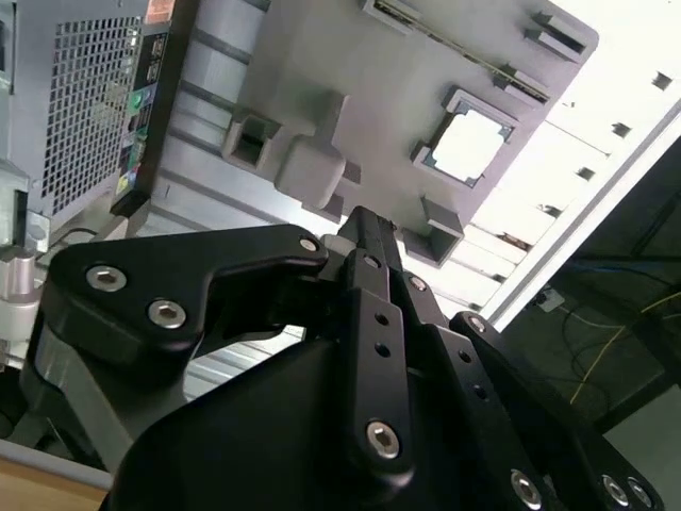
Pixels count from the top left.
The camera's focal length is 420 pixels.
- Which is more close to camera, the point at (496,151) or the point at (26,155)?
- The point at (26,155)
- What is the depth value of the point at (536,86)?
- ~287 mm
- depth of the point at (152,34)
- ~271 mm
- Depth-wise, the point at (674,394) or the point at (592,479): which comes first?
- The point at (592,479)
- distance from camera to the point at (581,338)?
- ~1499 mm
